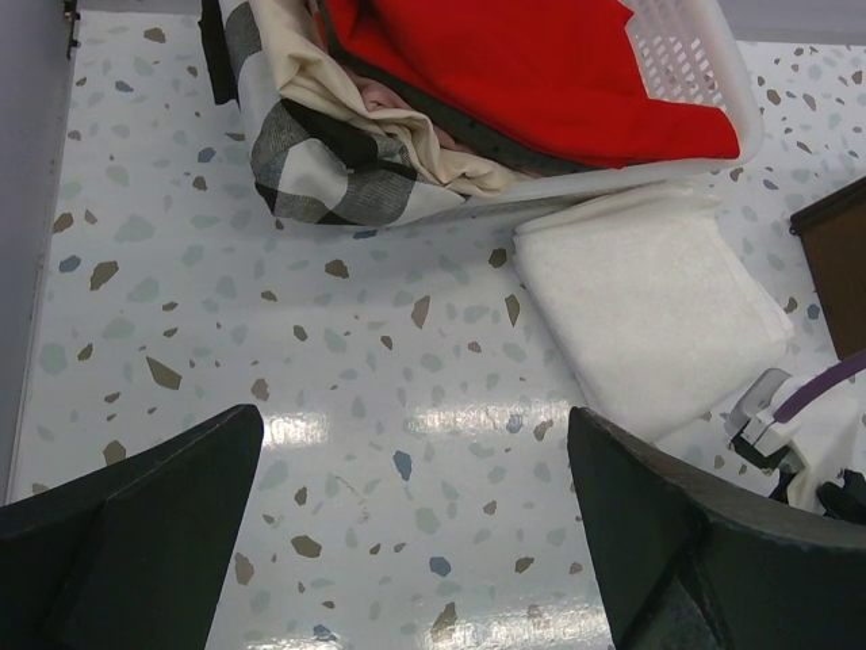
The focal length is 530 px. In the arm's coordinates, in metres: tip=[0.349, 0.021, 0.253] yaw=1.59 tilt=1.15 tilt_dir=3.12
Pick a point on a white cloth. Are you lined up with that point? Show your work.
White cloth: at (663, 325)
Spot straight below the gripper: (388, 465)
Offset right in the image ≈ 0.206 m
Offset up in the image ≈ 0.103 m
Image right, in the arm's axes = (cos(yaw), sin(yaw)) = (cos(1.59), sin(1.59)) = (-0.019, 1.000)
Image up, in the arm's axes = (-sin(yaw), cos(yaw)) = (-1.000, -0.019)
Move = offset right × image right + offset up × image up = 0.206 × (-0.019, 1.000) + 0.103 × (-1.000, -0.019) = (-0.107, 0.204) m
New position = tip + move = (0.349, 0.021) + (-0.107, 0.204) = (0.242, 0.225) m
Length of the move = √((-0.107)² + 0.204²) = 0.230 m
Lined up (within 0.02 m)? 0.230 ≥ 0.02, so no
